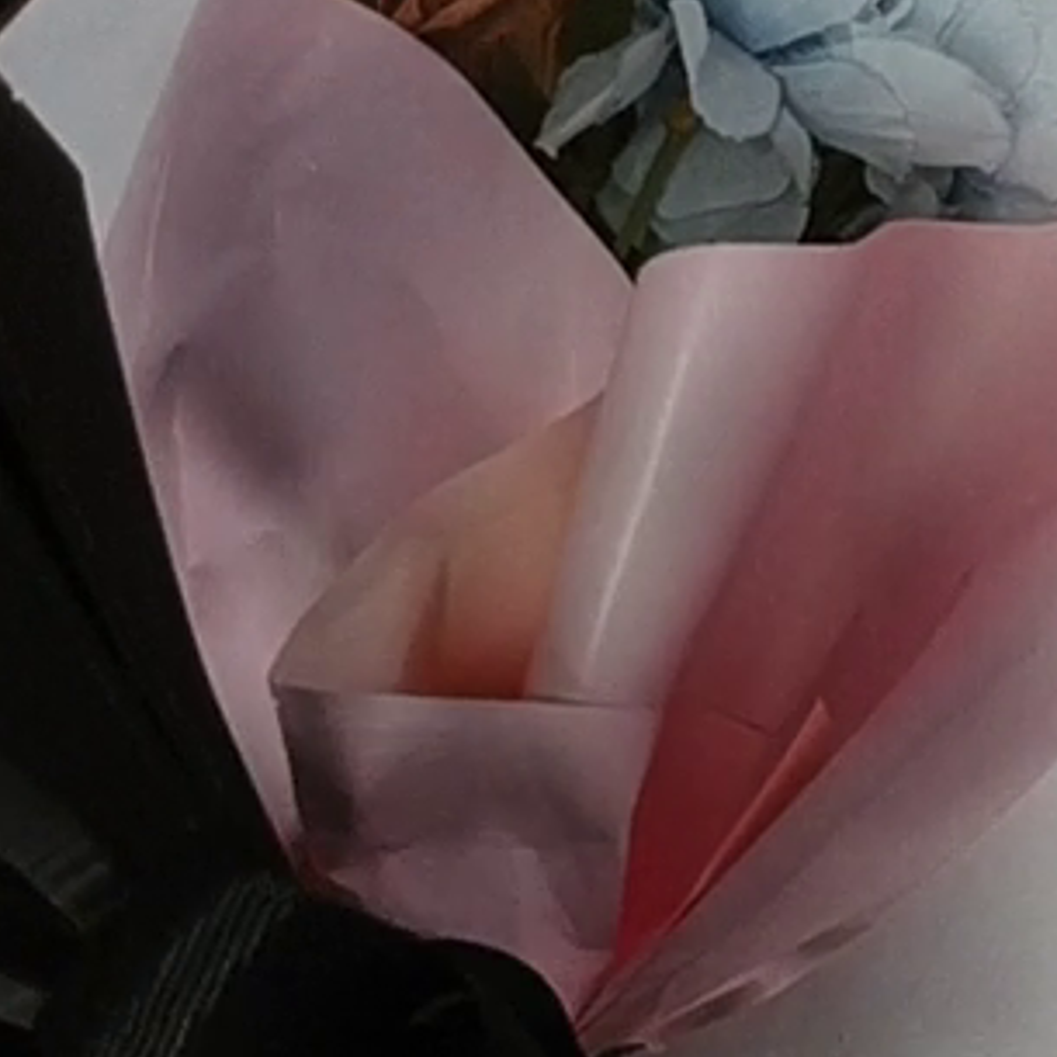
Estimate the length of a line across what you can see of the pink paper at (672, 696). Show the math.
Real span: about 9.1 cm
Edges: (612, 1043), (750, 248)
Apparent span = sqrt((750 - 612)^2 + (1043 - 248)^2) = 807 px
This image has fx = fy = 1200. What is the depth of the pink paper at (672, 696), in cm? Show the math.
Distance = focal length * real span / apparent span = 1200 * 9.1 / 807 = 13.5 cm
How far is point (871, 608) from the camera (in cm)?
14.3
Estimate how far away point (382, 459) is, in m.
0.148
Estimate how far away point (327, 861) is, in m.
0.118
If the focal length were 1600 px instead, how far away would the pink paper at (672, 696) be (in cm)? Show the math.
Distance = focal length * real span / apparent span = 1600 * 9.1 / 807 = 18.0 cm
